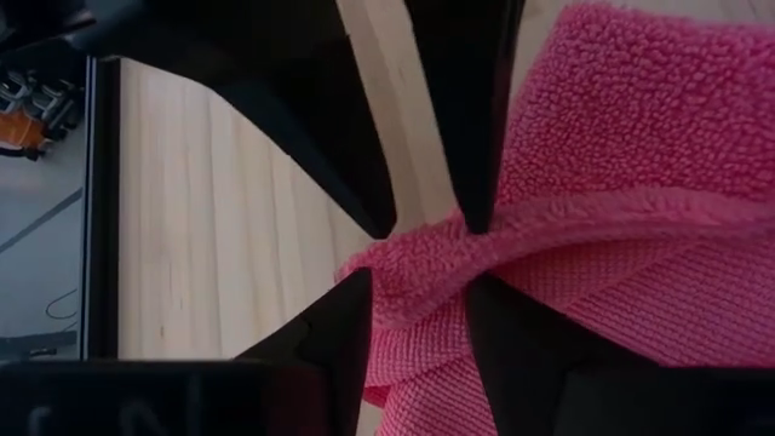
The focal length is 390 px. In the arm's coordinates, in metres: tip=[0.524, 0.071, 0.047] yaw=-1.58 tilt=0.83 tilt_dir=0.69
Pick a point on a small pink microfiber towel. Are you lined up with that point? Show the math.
Small pink microfiber towel: at (631, 237)
Going straight down, the gripper lands at: (442, 291)
Offset right in the image ≈ 0.049 m
Offset up in the image ≈ 0.013 m
Image right, in the arm's axes = (cos(yaw), sin(yaw)) = (cos(-1.58), sin(-1.58)) = (-0.009, -1.000)
Image up, in the arm's axes = (-sin(yaw), cos(yaw)) = (1.000, -0.009)
Move = offset right × image right + offset up × image up = 0.049 × (-0.009, -1.000) + 0.013 × (1.000, -0.009) = (0.013, -0.049) m
New position = tip + move = (0.524, 0.071) + (0.013, -0.049) = (0.537, 0.022) m
Distance to move = √(0.013² + (-0.049)²) = 0.051 m
Lined up (within 0.02 m)? 0.051 ≥ 0.02, so no
